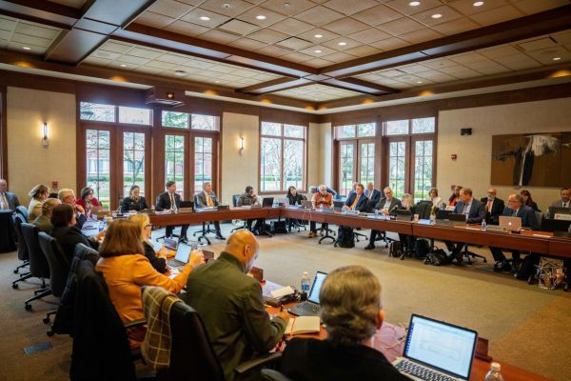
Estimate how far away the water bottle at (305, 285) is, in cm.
289.2
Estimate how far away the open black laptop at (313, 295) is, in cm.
257.6
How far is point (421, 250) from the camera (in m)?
6.84
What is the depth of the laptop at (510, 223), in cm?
555.9
